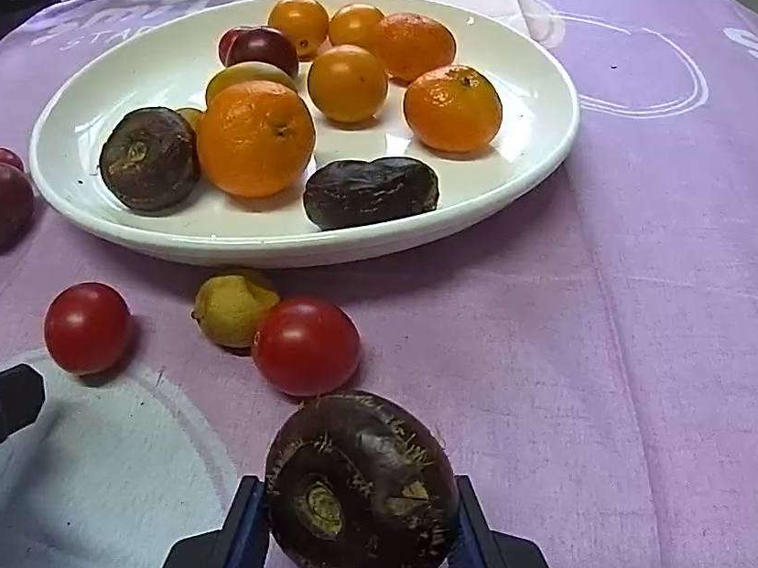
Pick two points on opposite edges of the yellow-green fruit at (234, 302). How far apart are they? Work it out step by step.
True size ≈ 2.3 cm
Edges: (211, 341), (250, 277)
Size in the image = √((250 − 211)² + (341 − 277)²) = 75 px
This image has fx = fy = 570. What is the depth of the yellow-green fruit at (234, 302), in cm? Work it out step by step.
Distance = focal length × true size ÷ size in the image = 570 × 2.3 ÷ 75 = 17.5 cm
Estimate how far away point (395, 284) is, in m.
0.196
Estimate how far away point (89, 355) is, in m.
0.164
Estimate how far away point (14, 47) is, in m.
0.405
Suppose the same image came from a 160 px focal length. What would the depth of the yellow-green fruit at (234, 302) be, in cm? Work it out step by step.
Distance = focal length × true size ÷ size in the image = 160 × 2.3 ÷ 75 = 4.9 cm
